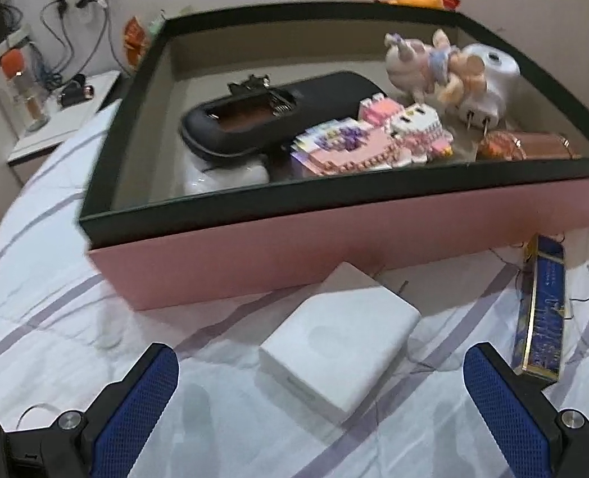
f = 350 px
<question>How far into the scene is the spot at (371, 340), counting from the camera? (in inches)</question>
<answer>~4.5 inches</answer>
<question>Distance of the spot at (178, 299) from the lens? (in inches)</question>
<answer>~5.5 inches</answer>
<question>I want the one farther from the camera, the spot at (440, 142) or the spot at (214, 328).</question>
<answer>the spot at (440, 142)</answer>
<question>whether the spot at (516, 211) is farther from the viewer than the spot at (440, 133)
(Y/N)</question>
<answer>N</answer>
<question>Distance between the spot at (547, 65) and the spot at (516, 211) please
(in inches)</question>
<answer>~64.5 inches</answer>
